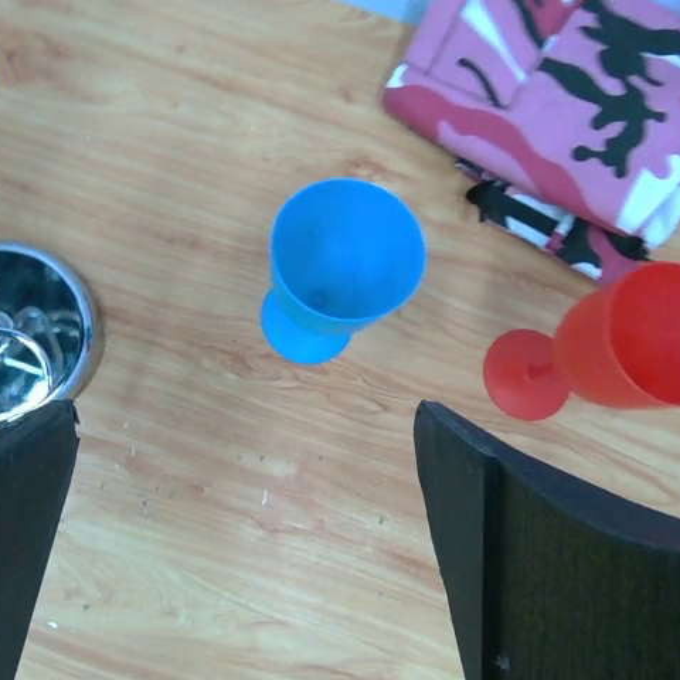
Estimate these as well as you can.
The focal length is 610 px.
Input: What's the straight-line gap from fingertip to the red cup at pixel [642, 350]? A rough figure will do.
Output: 13 inches
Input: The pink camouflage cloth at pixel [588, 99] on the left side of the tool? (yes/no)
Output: No
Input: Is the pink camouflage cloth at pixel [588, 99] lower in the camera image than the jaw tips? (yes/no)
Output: No
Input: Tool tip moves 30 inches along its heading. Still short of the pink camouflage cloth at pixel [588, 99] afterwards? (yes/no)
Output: No
